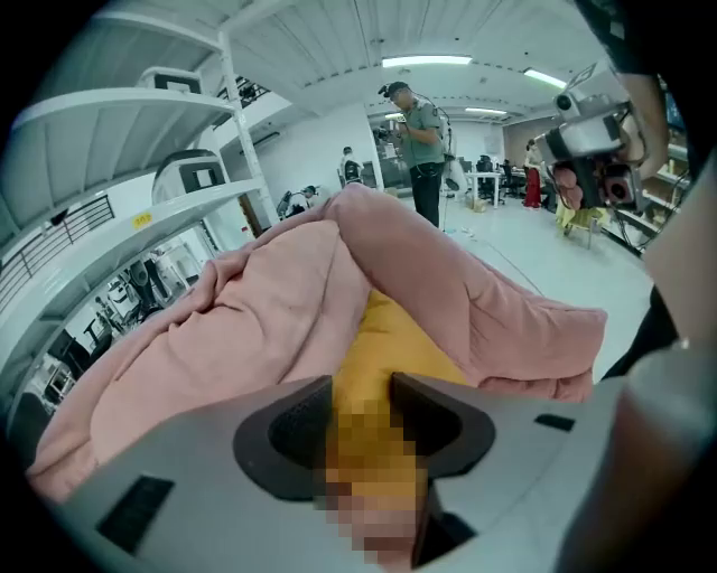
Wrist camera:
Looking through the camera, the spot at pixel 499,202 is about 2662 millimeters away.
The spot at pixel 372,252 has a depth from the camera of 269 millimeters.
In this image, the spot at pixel 455,323 is behind the spot at pixel 255,365 by roughly 201 millimeters.
From the viewpoint of this photo, the spot at pixel 429,284 is 283 millimeters away.
Comparing the spot at pixel 233,388 with the spot at pixel 409,308, the object at greater depth is the spot at pixel 409,308.
